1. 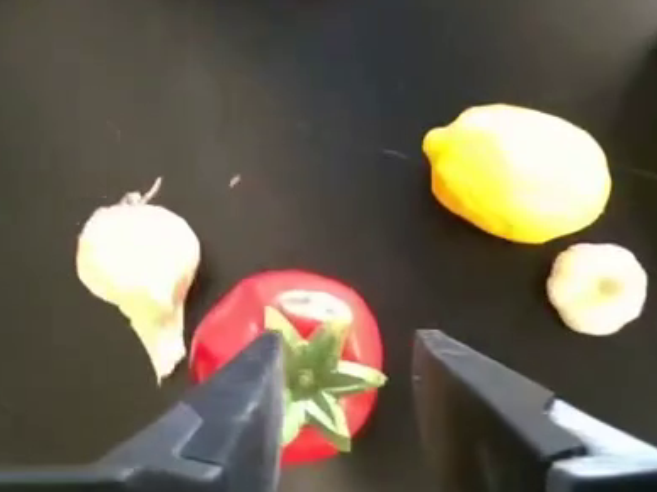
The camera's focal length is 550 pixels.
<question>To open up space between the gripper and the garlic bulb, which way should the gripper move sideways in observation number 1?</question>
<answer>right</answer>
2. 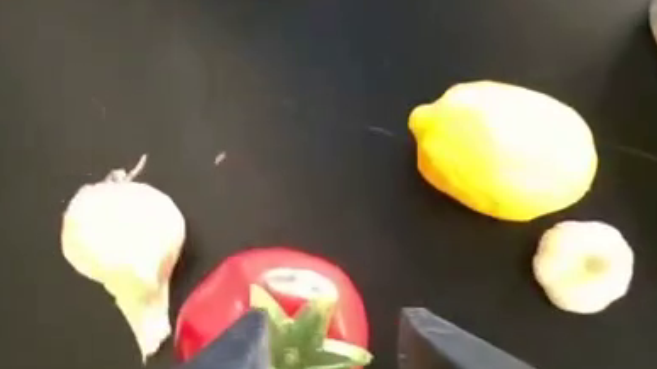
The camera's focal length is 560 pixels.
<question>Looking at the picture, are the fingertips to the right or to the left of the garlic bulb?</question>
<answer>right</answer>
